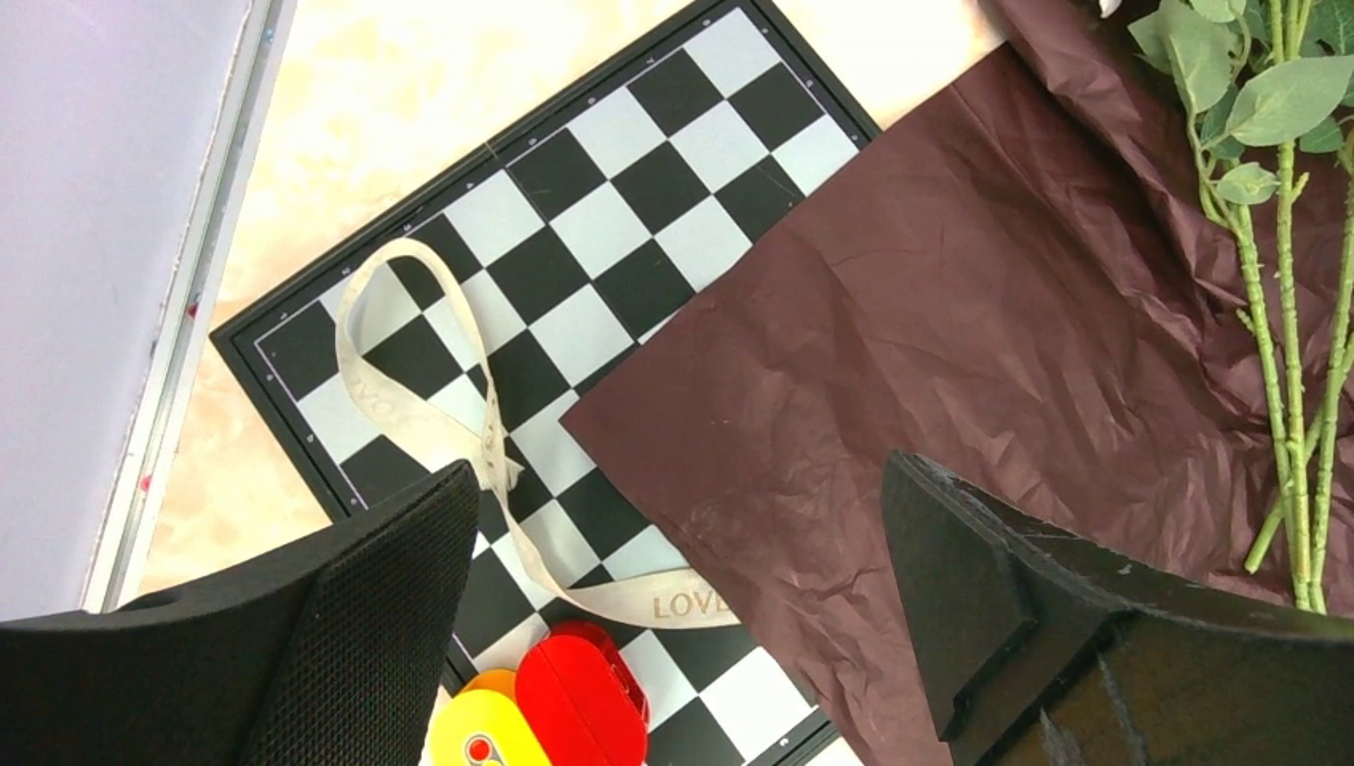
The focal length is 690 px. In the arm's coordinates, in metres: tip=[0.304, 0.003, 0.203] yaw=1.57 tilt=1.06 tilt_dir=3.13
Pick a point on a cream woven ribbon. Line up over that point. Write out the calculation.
Cream woven ribbon: at (665, 599)
Spot straight below the gripper: (682, 494)
Gap right in the image ≈ -0.008 m
Gap up in the image ≈ -0.045 m
Image right, in the arm's axes = (cos(yaw), sin(yaw)) = (cos(1.57), sin(1.57)) = (0.001, 1.000)
Image up, in the arm's axes = (-sin(yaw), cos(yaw)) = (-1.000, 0.001)
Move = gap right × image right + gap up × image up = -0.008 × (0.001, 1.000) + (-0.045) × (-1.000, 0.001) = (0.045, -0.008) m
Target = tip + move = (0.304, 0.003) + (0.045, -0.008) = (0.349, -0.005) m
Distance to move = √(0.045² + (-0.008)²) = 0.046 m
Lined up already (within 0.02 m)? 0.046 ≥ 0.02, so no
